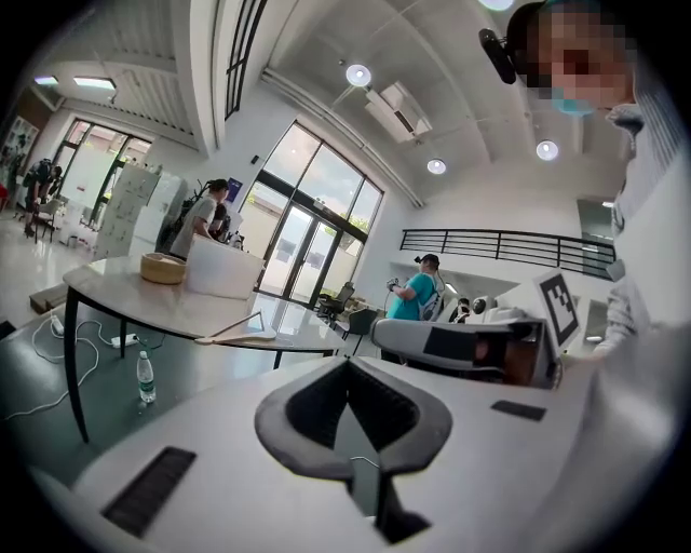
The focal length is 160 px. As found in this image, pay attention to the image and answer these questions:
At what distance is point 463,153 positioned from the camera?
3642 mm

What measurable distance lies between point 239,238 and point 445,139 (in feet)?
19.798

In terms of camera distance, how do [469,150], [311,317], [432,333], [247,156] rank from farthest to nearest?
[469,150]
[247,156]
[311,317]
[432,333]

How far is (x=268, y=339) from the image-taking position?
1.679ft

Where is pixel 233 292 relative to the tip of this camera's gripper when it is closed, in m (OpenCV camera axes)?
(-0.568, 0.022, 0.619)

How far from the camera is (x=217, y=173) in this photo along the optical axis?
2.442 metres

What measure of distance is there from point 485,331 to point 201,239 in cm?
84.6

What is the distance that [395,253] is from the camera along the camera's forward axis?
220.22 inches

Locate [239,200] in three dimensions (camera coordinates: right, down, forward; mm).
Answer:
(-2173, -1581, 2828)

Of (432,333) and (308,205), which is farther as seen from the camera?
(308,205)

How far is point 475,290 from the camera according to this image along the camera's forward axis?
15.201 feet

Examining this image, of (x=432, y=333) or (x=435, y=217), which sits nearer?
(x=432, y=333)

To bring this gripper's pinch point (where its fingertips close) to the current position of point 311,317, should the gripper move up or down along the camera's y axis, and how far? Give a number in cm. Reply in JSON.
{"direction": "down", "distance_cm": 21.0}

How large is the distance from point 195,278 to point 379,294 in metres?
5.260

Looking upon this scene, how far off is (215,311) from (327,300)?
11.927 ft

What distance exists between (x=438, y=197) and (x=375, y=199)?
2.275 meters

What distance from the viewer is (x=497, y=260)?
321.7cm

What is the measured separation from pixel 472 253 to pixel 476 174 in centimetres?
280.2

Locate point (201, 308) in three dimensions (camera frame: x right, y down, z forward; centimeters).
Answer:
(-53.0, 11.5, 48.2)

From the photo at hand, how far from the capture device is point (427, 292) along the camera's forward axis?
1.670 meters

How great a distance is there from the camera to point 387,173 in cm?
455.6

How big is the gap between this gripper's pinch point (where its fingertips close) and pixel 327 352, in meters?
0.618

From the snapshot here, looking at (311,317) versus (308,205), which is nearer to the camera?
(311,317)

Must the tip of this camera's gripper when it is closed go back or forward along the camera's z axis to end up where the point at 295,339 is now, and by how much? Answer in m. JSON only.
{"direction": "forward", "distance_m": 0.501}

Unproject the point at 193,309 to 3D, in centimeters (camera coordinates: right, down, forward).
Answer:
(-52.8, 11.2, 44.4)

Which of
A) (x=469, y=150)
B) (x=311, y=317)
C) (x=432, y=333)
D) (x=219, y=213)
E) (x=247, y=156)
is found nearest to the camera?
(x=432, y=333)

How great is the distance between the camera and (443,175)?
4875 mm
